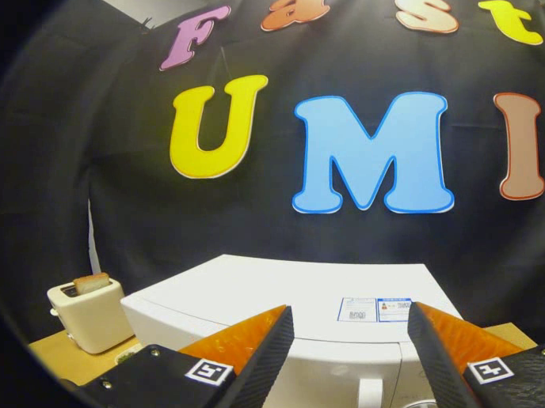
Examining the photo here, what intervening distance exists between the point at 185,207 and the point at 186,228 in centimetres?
6.3

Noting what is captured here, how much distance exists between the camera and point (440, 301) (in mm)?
230

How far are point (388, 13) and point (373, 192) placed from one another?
0.604m

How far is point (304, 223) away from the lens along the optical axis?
0.560 m

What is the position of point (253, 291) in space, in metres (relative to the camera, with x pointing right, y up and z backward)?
(-0.032, -0.131, -0.329)

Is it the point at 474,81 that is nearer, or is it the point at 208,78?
the point at 474,81

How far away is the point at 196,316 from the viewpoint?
25.4 centimetres

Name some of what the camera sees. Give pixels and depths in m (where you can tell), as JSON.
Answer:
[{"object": "cream toaster", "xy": [89, 314]}, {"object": "white microwave", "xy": [306, 298], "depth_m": 0.295}, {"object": "white vertical handle", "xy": [367, 405]}, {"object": "sticker", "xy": [368, 309], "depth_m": 0.246}]

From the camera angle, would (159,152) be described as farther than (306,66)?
Yes

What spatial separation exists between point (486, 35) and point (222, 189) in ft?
2.844

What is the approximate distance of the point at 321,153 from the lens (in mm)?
536

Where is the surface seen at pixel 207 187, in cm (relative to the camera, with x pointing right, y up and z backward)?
(-17.2, 4.9, -66.0)

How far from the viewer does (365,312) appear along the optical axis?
24.0 centimetres

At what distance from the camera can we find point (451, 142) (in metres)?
0.421

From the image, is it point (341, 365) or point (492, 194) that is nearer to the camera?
point (341, 365)

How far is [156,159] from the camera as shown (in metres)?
0.730

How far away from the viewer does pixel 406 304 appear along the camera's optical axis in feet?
0.801

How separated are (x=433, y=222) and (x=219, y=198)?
0.501 metres
